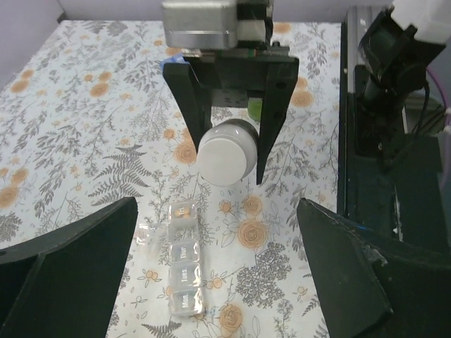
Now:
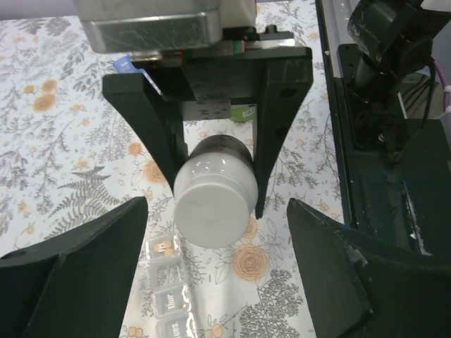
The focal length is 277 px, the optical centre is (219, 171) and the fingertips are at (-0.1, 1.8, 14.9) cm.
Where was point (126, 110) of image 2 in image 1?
[176, 88]
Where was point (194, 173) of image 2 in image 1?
[213, 134]
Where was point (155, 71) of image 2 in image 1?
[196, 64]
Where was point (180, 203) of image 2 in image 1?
[202, 152]
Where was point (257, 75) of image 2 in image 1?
[262, 73]
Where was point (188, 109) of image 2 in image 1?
[216, 96]
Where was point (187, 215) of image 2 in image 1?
[204, 160]
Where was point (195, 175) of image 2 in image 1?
[213, 135]
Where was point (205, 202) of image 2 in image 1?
[219, 153]
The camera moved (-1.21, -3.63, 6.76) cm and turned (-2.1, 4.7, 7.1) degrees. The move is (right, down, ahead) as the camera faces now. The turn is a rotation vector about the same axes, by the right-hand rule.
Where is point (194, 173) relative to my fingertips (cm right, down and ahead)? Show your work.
In image 1: (213, 134)
Lens distortion: small
With the camera's turn undone = (213, 134) rotated by (2.1, -4.7, -7.1) degrees = (185, 126)
Disparity in y = 126 − 173 = -47 px
Pixels from centre = 126 − 171 = -45 px
Depth = (focal length × move down − pixels from centre × move ahead) / disparity = (277 × (-3.63) − (-45) × 6.76) / (-47) = (-1005.51 − (-304.2)) / (-47) = -701.31 / (-47) = 14.9 cm
Right of the camera = (x − centre x) × depth / focal length = (194 − 219) × 14.9 / 277 = -1.3 cm
Down from the camera = (y − centre y) × depth / focal length = (173 − 171) × 14.9 / 277 = 0.1 cm
From the fingertips = (right, down, depth) − fingertips = (-1.3, 0.1, 14.9) − (-0.1, 1.8, 14.9) = (-1.2, -1.7, 0.0) cm
Is that point where the fingertips would close? maybe
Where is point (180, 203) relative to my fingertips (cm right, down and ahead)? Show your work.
In image 1: (202, 152)
Lens distortion: small
With the camera's turn undone = (202, 152) rotated by (2.1, -4.7, -7.1) degrees = (176, 145)
Disparity in y = 145 − 203 = -58 px
Pixels from centre = 145 − 171 = -26 px
Depth = (focal length × move down − pixels from centre × move ahead) / disparity = (277 × (-3.63) − (-26) × 6.76) / (-58) = (-1005.51 − (-175.76)) / (-58) = -829.75 / (-58) = 14.3 cm
Right of the camera = (x − centre x) × depth / focal length = (180 − 219) × 14.3 / 277 = -2.0 cm
Down from the camera = (y − centre y) × depth / focal length = (203 − 171) × 14.3 / 277 = 1.7 cm
From the fingertips = (right, down, depth) − fingertips = (-2.0, 1.7, 14.3) − (-0.1, 1.8, 14.9) = (-1.9, -0.1, -0.6) cm
Is that point where the fingertips would close? yes
